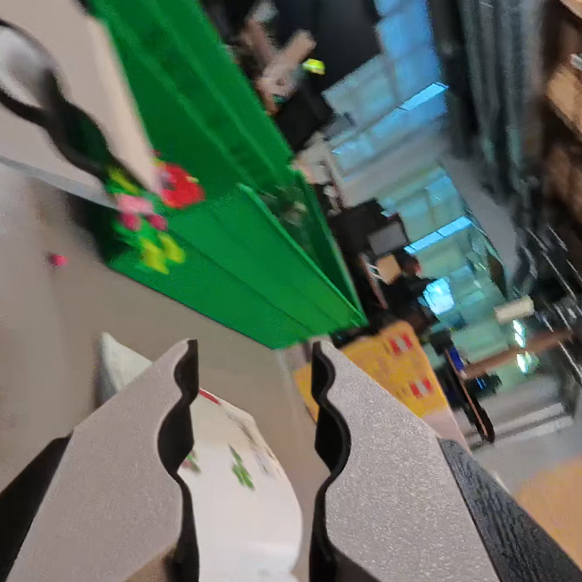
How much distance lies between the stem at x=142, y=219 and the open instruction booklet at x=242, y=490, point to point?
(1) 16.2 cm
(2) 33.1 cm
(1) 16.2 cm
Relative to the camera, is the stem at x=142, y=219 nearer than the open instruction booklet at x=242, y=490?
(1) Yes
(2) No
(1) Yes
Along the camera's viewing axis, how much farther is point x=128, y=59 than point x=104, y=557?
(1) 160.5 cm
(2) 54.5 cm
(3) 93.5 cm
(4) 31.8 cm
(4) 31.8 cm
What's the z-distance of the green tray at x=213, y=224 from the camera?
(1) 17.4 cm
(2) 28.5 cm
(2) 28.5 cm
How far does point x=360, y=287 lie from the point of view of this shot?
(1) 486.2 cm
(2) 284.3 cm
(1) 486.2 cm
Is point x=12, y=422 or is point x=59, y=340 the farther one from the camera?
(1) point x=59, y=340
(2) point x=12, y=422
(1) point x=59, y=340
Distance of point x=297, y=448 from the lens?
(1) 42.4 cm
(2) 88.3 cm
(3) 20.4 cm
(1) 42.4 cm
